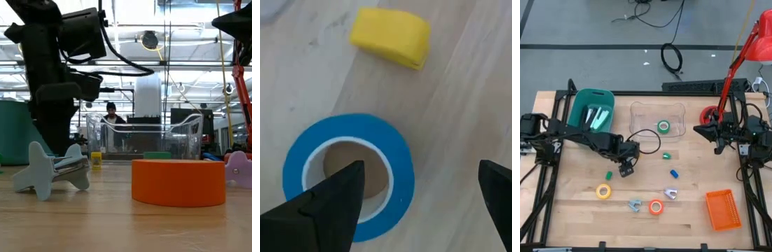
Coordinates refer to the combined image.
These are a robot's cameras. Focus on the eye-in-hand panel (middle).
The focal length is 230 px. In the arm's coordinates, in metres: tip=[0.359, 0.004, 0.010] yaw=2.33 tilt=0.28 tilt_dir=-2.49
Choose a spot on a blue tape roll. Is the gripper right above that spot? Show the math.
Blue tape roll: at (402, 176)
Where the gripper would land: (417, 160)
Error right in the image ~ -0.010 m
Error up in the image ~ -0.002 m
Image right, in the arm's axes = (cos(yaw), sin(yaw)) = (cos(2.33), sin(2.33)) = (-0.688, 0.725)
Image up, in the arm's axes = (-sin(yaw), cos(yaw)) = (-0.725, -0.688)
Move = error right * image right + error up * image up = -0.010 * (-0.688, 0.725) + (-0.002) * (-0.725, -0.688) = (0.008, -0.006) m
New position = tip + move = (0.359, 0.004) + (0.008, -0.006) = (0.367, -0.002) m
Length of the move = sqrt(0.008**2 + (-0.006)**2) = 0.010 m
Lined up (within 0.02 m)? 0.010 < 0.02, so yes
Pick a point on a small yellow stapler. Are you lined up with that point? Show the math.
Small yellow stapler: at (389, 37)
Where the gripper would land: (417, 160)
Error right in the image ~ -0.015 m
Error up in the image ~ 0.058 m
Image right, in the arm's axes = (cos(yaw), sin(yaw)) = (cos(2.33), sin(2.33)) = (-0.688, 0.725)
Image up, in the arm's axes = (-sin(yaw), cos(yaw)) = (-0.725, -0.688)
Move = error right * image right + error up * image up = -0.015 * (-0.688, 0.725) + 0.058 * (-0.725, -0.688) = (-0.032, -0.051) m
New position = tip + move = (0.359, 0.004) + (-0.032, -0.051) = (0.327, -0.047) m
Length of the move = sqrt((-0.032)**2 + (-0.051)**2) = 0.060 m
Lined up (within 0.02 m)? 0.060 >= 0.02, so no
